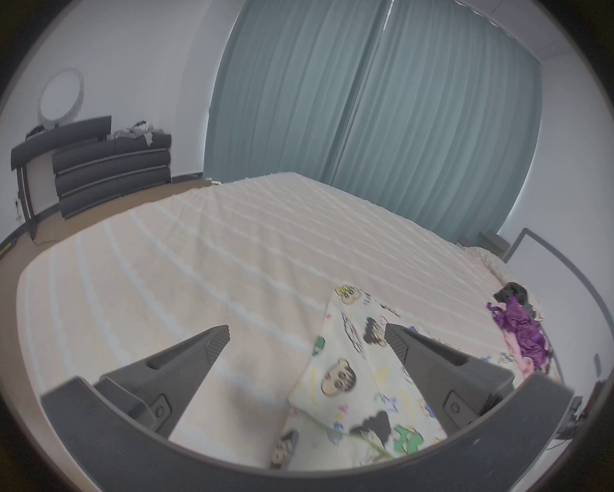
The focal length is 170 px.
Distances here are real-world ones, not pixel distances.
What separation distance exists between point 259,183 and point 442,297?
832mm

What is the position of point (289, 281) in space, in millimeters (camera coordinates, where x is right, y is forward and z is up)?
(-30, 287, -62)

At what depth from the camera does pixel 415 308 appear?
0.311 m

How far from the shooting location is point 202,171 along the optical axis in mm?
1793

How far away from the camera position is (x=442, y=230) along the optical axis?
121.5 cm

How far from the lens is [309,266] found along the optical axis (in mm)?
337

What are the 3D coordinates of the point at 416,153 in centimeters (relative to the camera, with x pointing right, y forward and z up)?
(87.3, 105.4, 72.4)

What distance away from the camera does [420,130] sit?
966 millimetres

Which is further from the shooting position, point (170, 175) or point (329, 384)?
point (170, 175)

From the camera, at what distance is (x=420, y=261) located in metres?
0.523

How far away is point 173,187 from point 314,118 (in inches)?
62.67

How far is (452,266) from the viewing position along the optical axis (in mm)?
589

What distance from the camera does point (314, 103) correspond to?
1.122 meters

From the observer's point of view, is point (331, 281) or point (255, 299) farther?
point (331, 281)

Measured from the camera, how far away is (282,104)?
1.195 metres

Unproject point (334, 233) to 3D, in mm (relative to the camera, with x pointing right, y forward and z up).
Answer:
(88, 500, 37)

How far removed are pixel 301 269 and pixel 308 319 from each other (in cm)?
11.1

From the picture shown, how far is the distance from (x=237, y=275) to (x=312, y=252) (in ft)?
0.582

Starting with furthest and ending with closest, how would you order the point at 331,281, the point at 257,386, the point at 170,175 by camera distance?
the point at 170,175 → the point at 331,281 → the point at 257,386

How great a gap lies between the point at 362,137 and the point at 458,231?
1234 mm

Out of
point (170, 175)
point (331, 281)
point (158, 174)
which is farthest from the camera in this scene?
point (170, 175)

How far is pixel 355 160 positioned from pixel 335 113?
426 mm
